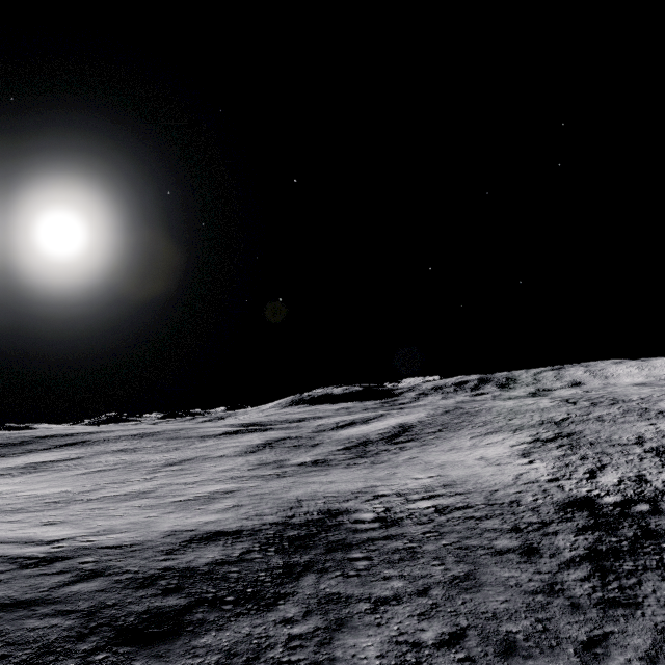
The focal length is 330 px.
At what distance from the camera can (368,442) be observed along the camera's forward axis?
1695 inches

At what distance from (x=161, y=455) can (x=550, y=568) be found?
145 ft

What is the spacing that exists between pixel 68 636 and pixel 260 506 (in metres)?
11.3

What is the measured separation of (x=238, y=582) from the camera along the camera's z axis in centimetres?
1088

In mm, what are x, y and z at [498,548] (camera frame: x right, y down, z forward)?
(6511, 8470, 13062)

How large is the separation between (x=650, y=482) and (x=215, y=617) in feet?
76.3

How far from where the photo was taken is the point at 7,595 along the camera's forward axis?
9.52 meters

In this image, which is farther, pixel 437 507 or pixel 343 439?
pixel 343 439

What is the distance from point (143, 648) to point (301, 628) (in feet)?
12.4

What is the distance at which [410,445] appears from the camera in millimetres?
38719

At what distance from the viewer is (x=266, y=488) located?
22.7 meters

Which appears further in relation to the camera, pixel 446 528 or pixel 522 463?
pixel 522 463

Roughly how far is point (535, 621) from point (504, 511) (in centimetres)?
851

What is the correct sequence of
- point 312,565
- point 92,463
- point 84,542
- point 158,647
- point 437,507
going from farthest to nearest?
1. point 92,463
2. point 437,507
3. point 84,542
4. point 312,565
5. point 158,647

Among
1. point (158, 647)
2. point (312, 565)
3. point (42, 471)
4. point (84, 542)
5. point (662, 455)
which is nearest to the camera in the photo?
point (158, 647)

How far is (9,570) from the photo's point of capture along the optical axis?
10883 mm

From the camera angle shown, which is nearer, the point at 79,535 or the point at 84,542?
the point at 84,542

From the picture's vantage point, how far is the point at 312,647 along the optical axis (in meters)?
8.06

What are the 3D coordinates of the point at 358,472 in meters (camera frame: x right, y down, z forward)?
(2.16, 11.39, 27.11)

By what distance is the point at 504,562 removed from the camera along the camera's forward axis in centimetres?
1200

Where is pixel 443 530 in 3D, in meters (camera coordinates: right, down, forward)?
(4.94, 8.83, 14.84)

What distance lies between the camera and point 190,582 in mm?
10711

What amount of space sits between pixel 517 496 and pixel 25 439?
9273 cm
